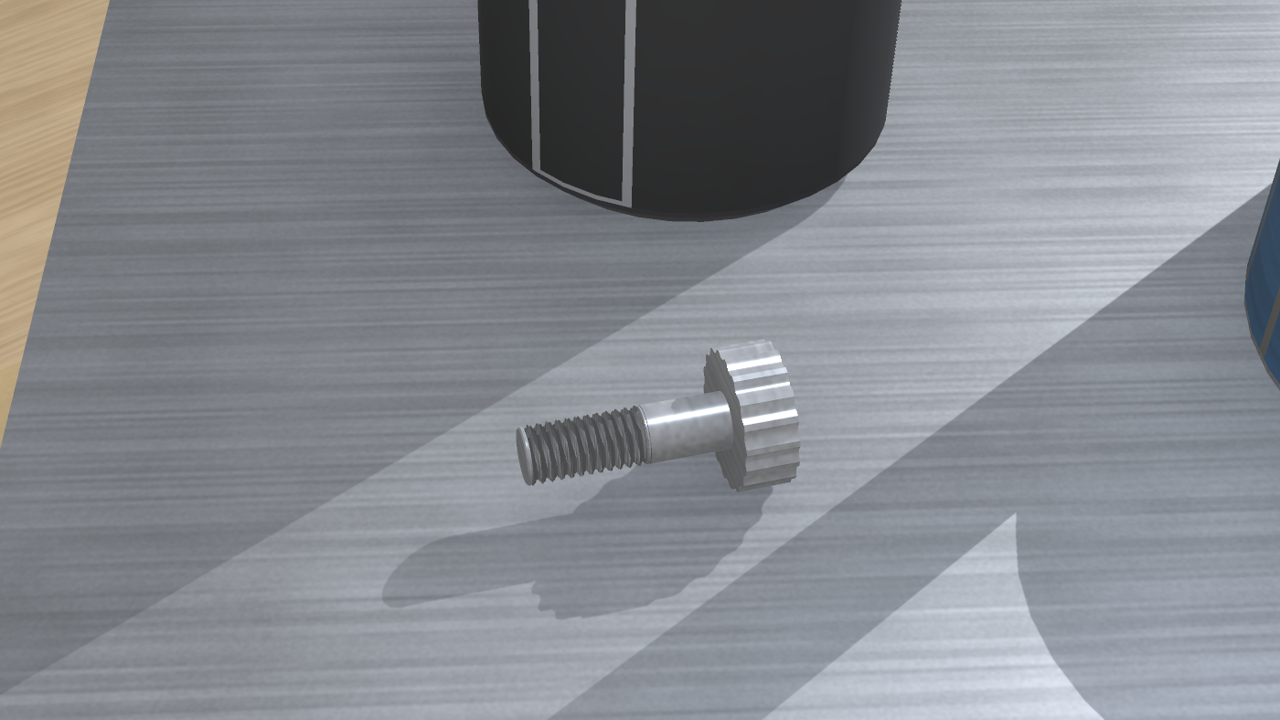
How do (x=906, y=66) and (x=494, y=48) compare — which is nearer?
(x=494, y=48)

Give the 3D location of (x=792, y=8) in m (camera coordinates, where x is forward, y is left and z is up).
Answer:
(0.275, -0.021, 0.049)

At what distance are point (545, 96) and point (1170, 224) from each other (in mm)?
99

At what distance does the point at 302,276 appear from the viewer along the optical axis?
11.51 inches

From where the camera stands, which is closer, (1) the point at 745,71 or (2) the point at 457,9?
(1) the point at 745,71

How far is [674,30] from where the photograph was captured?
0.275m

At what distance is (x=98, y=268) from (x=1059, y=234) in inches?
5.72

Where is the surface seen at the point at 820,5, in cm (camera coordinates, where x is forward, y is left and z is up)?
(27.7, -2.5, 5.0)

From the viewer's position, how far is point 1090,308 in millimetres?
291

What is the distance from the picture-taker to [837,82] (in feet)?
0.952

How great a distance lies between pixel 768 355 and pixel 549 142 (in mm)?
62

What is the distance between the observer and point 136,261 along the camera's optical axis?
29.4 centimetres

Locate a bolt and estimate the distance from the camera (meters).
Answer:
(709, 422), 0.254 meters

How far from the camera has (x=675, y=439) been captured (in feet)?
0.832

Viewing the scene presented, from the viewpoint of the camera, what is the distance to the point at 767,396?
250mm

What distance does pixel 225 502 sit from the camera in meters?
0.259

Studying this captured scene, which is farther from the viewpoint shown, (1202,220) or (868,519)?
(1202,220)

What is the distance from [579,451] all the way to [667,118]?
0.058 m
